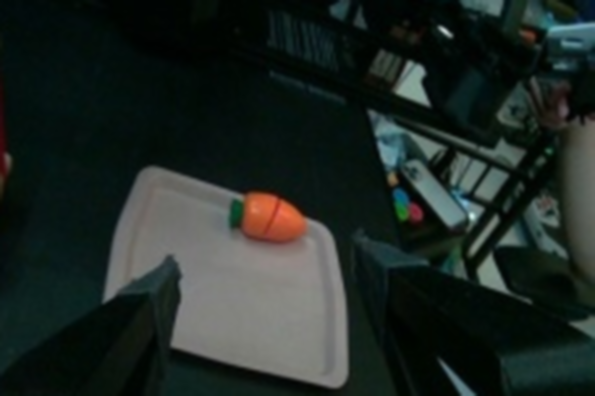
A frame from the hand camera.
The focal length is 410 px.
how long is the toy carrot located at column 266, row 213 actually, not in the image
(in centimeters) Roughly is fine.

Approx. 8 centimeters.

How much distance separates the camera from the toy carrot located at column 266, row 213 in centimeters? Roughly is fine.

Approx. 44 centimeters.

